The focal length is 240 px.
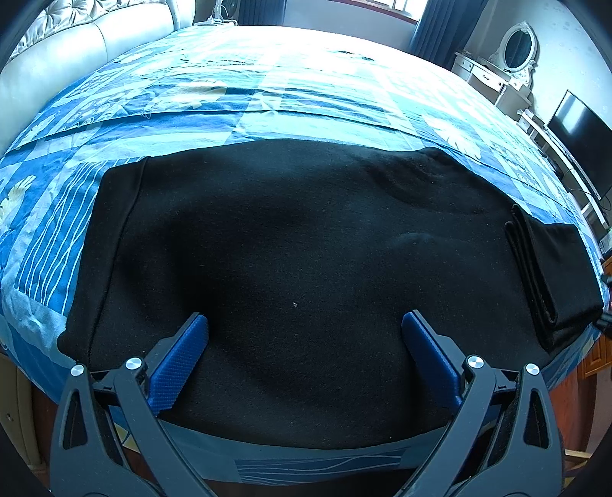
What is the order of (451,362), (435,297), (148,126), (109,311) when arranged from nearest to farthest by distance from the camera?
1. (451,362)
2. (109,311)
3. (435,297)
4. (148,126)

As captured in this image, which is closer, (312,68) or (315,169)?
(315,169)

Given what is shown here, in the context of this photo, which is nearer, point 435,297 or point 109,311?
point 109,311

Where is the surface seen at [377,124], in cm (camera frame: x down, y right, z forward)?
(-15.2, 8.8, 25.5)

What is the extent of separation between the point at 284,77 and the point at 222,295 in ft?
1.232

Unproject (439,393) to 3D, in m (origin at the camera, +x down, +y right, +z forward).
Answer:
(0.055, 0.050, 0.065)

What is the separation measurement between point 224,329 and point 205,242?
0.142 ft

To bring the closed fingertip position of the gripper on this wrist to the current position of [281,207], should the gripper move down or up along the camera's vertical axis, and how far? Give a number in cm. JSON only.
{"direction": "up", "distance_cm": 5.7}

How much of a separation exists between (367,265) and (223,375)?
3.51 inches

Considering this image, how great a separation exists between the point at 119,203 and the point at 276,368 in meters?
0.135

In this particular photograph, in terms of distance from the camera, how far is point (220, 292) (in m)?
0.103

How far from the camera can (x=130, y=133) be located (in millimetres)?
198

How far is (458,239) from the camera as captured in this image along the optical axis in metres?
0.152

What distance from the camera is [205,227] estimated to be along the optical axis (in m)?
0.113

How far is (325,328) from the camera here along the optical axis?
0.334ft

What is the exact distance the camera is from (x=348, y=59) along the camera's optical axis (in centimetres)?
48.4

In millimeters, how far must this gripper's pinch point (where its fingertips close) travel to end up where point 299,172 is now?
82

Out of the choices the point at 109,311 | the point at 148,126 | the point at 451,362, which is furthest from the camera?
the point at 148,126

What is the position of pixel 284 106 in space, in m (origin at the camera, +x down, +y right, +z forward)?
(-0.172, -0.026, 0.250)

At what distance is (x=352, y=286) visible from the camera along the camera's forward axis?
11.4cm

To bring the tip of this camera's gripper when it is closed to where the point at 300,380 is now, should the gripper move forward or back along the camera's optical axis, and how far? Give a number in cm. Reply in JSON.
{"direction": "back", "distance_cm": 4.0}

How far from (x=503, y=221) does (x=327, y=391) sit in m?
0.238

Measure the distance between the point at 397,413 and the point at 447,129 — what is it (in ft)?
1.363

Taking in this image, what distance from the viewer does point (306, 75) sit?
1.106 feet

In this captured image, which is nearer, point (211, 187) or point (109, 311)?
point (109, 311)

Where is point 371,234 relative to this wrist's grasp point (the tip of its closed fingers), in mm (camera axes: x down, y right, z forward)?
(-42, 38, 2)

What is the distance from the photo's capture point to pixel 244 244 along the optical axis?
0.372 feet
